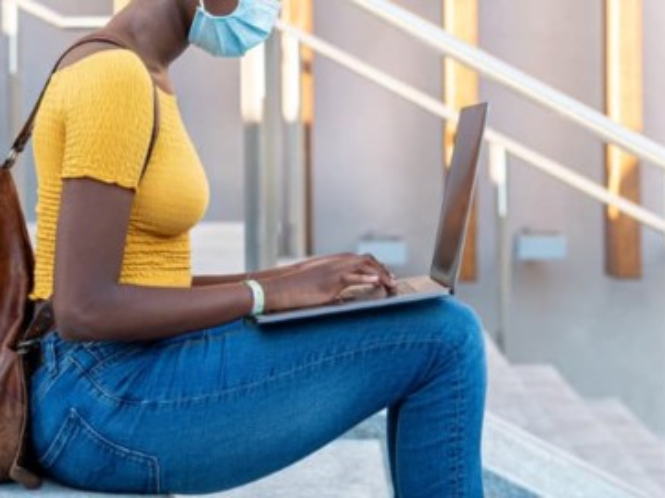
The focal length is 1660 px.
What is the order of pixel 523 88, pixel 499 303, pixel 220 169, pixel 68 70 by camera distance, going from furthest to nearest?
pixel 220 169
pixel 499 303
pixel 523 88
pixel 68 70

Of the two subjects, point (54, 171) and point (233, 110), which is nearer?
point (54, 171)

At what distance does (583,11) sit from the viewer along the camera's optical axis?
18.6ft

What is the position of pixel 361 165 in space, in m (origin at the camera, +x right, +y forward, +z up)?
(0.10, 5.63, 0.28)

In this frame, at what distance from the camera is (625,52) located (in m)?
5.39

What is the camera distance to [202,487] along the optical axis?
1.72 metres

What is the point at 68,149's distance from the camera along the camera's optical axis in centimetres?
160

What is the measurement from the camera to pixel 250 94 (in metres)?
2.73

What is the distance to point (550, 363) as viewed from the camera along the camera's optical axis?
5.76 m

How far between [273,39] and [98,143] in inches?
50.0

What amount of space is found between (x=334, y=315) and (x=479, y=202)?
3949 millimetres

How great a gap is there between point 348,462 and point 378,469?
0.08 meters

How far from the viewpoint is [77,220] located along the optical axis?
61.9 inches

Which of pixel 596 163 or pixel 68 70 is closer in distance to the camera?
pixel 68 70

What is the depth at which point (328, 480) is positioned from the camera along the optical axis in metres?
2.39

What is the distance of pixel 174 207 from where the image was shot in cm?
168

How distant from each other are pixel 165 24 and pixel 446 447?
526 mm

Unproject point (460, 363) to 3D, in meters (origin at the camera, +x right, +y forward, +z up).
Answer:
(0.13, 1.72, -0.12)

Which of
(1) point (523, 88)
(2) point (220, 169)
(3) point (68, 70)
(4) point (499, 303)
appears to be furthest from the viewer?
(2) point (220, 169)

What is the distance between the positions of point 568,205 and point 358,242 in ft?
2.53

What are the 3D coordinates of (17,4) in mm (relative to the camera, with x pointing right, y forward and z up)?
(-755, 4031, 587)

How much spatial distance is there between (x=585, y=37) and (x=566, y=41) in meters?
0.06

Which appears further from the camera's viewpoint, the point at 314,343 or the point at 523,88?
the point at 523,88
